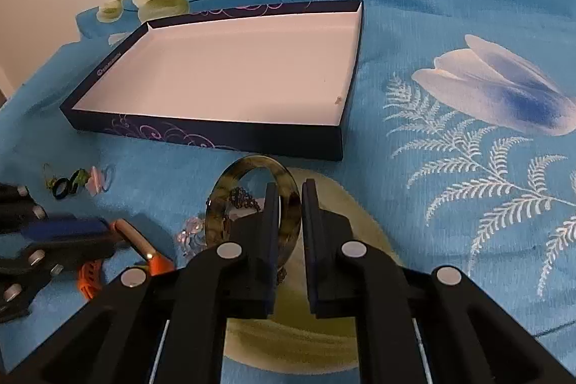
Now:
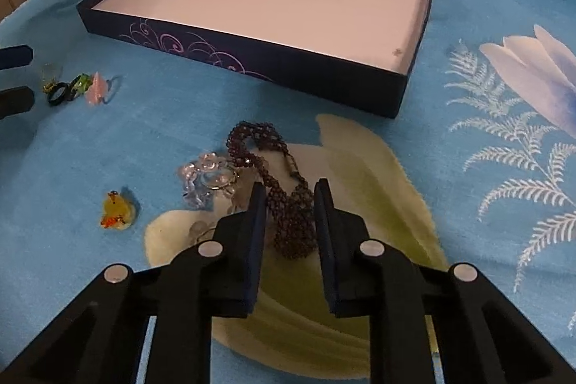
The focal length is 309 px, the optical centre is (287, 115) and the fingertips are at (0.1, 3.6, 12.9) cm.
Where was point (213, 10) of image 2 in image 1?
[179, 98]
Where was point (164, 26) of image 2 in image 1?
[141, 119]
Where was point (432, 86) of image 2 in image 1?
[372, 122]
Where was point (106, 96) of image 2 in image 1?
[105, 185]
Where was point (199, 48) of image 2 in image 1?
[174, 133]
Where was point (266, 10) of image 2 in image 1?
[223, 88]
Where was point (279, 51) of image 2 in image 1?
[239, 127]
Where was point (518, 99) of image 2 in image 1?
[453, 112]
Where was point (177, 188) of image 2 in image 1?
[177, 252]
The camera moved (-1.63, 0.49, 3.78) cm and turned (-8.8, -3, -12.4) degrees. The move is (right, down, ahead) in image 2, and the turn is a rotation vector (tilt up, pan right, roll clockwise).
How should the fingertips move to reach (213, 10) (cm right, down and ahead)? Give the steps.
In image 1: (179, 98)
Lens distortion: too large to triangulate
Estimated depth ≈ 24.6 cm
Right of the camera ≈ -6.3 cm
Down from the camera ≈ -8.9 cm
From the fingertips = (right, down, depth) − fingertips = (-6.3, -8.9, 24.6) − (0.1, 3.6, 12.9) = (-6.4, -12.5, 11.7) cm
Is that point where the fingertips would close? no
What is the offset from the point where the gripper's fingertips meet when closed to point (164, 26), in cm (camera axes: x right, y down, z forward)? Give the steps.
In image 1: (141, 119)
Lens distortion: too large to triangulate
Estimated depth ≈ 18.9 cm
Right of the camera ≈ -8.3 cm
Down from the camera ≈ -6.0 cm
From the fingertips = (right, down, depth) − fingertips = (-8.3, -6.0, 18.9) − (0.1, 3.6, 12.9) = (-8.4, -9.6, 6.0) cm
Is that point where the fingertips would close? no
